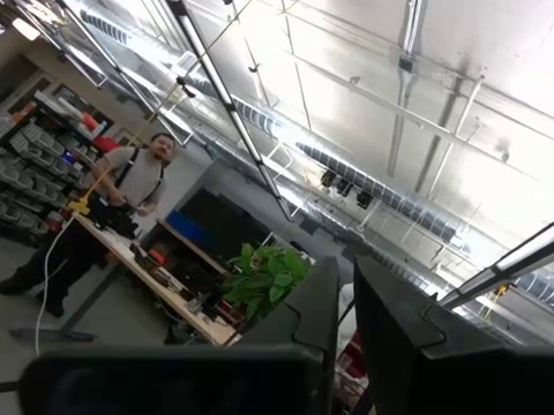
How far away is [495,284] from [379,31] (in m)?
2.530

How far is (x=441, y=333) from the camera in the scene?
60 mm

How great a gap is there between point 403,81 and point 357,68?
1.450 feet

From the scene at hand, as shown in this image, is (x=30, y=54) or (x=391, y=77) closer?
(x=391, y=77)

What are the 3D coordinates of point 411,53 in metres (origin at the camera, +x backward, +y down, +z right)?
(-2.607, -1.112, 0.970)

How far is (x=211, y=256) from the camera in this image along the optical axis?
510.2 cm

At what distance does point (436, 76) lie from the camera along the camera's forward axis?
2635mm

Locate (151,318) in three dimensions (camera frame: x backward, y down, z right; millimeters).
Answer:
(-4453, 1286, -1430)

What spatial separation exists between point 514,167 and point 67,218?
127.66 inches

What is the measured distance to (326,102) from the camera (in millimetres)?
3867

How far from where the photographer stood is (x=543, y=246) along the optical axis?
99.67 inches

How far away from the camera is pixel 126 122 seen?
5.664 metres

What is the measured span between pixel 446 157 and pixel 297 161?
2329mm

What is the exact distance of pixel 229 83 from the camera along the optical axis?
193.46 inches

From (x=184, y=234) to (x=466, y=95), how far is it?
12.739ft

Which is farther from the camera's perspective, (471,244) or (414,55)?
(471,244)

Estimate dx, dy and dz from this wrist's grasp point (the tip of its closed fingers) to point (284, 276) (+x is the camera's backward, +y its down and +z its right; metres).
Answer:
(-0.575, 0.105, -0.006)

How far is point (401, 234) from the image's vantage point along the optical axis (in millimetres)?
4925

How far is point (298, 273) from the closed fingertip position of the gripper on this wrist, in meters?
0.594

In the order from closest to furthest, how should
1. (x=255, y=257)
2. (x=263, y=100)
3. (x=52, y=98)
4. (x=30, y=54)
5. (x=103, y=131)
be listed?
(x=255, y=257), (x=52, y=98), (x=103, y=131), (x=263, y=100), (x=30, y=54)

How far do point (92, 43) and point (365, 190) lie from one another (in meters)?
4.334

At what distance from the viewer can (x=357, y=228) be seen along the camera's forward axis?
513.2 cm

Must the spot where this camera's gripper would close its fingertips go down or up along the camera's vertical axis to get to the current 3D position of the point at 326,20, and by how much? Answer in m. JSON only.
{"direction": "up", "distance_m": 1.506}

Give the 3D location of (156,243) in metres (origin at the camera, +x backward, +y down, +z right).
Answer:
(-5.086, 0.479, -1.567)

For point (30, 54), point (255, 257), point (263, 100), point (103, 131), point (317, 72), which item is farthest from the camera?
point (30, 54)

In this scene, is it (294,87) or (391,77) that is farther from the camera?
(294,87)

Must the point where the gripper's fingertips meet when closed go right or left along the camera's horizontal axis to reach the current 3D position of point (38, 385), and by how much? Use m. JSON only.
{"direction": "left", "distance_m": 0.043}
